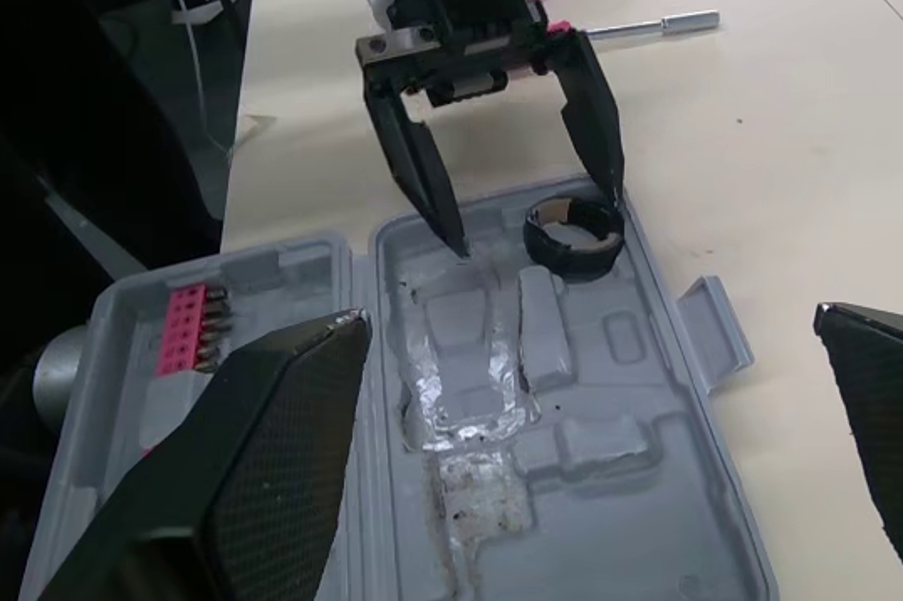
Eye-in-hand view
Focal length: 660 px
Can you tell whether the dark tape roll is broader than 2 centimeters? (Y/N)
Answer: Y
